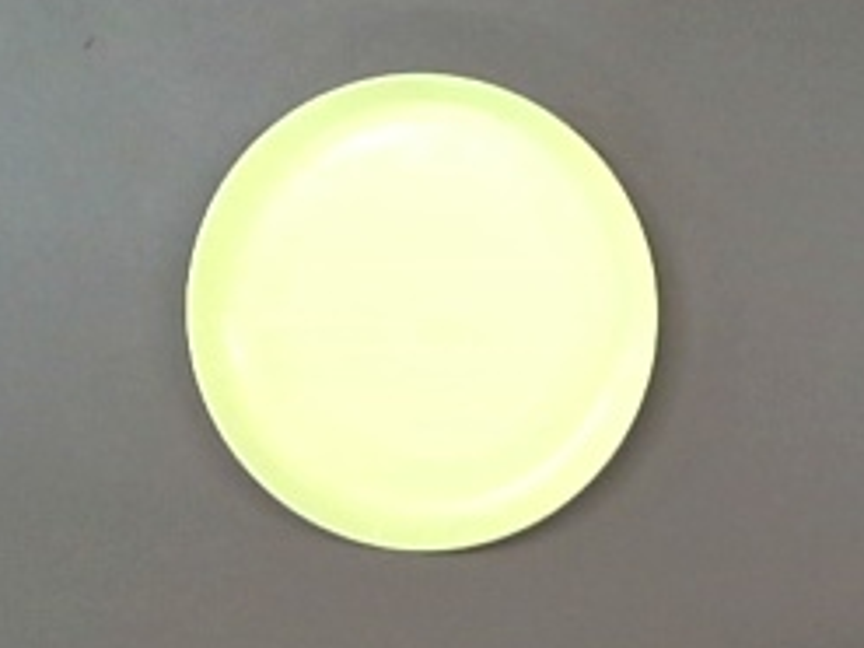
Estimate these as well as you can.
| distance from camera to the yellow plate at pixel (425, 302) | 538 mm |
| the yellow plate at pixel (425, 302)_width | 184 mm |
